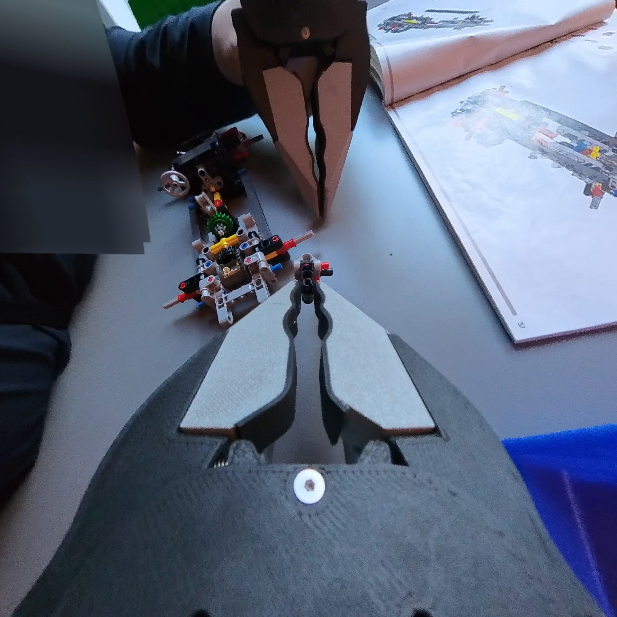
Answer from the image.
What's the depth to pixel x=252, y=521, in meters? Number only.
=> 0.045
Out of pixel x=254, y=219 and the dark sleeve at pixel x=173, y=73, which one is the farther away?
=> dark sleeve at pixel x=173, y=73
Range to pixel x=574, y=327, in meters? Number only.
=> 0.134
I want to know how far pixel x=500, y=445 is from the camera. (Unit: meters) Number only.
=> 0.061
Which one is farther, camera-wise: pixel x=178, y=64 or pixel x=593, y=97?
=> pixel x=178, y=64
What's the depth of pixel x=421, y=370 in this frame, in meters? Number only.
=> 0.081
